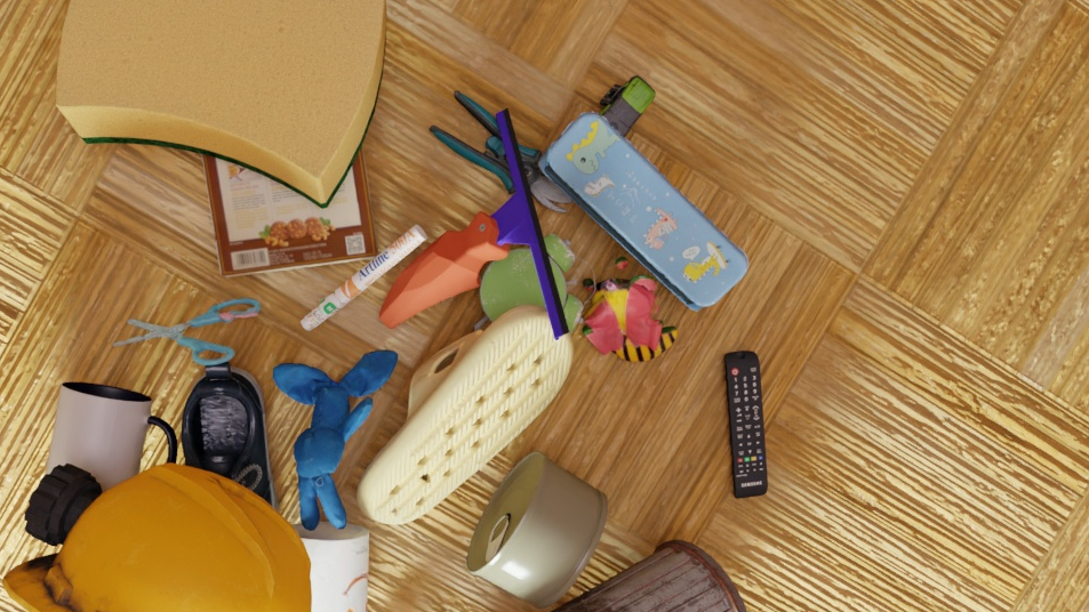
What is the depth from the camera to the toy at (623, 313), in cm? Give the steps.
Edge pixels: (581, 328), (677, 329)
Physical size across the view: about 9.1 cm
Size in pixels = sqrt((677 - 581)^2 + (329 - 328)^2) = 96 px
Focal length: about 1050 px
Depth = focal length * physical size / size in pixels = 1050 * 9.1 / 96 = 99.5 cm
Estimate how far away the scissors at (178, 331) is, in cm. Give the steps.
Edge pixels: (113, 345), (256, 316)
Physical size across the view: about 13.0 cm
Size in pixels = sqrt((256 - 113)^2 + (345 - 316)^2) = 146 px
Depth = focal length * physical size / size in pixels = 1050 * 13.0 / 146 = 93.5 cm
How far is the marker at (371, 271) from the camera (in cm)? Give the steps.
Edge pixels: (302, 327), (423, 230)
Physical size across the view: about 14.1 cm
Size in pixels = sqrt((423 - 302)^2 + (327 - 230)^2) = 155 px
Depth = focal length * physical size / size in pixels = 1050 * 14.1 / 155 = 95.5 cm
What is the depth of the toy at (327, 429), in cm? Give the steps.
Edge pixels: (309, 366), (309, 530)
Physical size across the view: about 15.0 cm
Size in pixels = 530 - 366 = 164 px
Depth = focal length * physical size / size in pixels = 1050 * 15.0 / 164 = 96.0 cm
